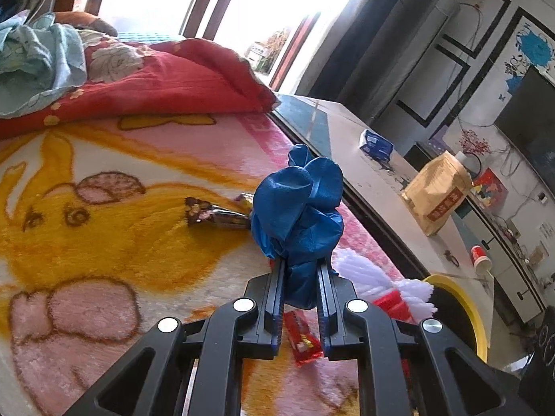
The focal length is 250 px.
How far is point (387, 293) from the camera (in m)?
0.246
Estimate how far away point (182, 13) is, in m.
1.008
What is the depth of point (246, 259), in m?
0.234
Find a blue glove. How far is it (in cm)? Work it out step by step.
Pixel: (296, 221)
Edges: (253, 208), (338, 240)
Apparent size = √((338 - 253)² + (240 - 208)²) = 91 px
Actual size ≈ 4.4 cm
Distance = focal length × actual size / apparent size = 250 × 4.4 / 91 = 12.1 cm
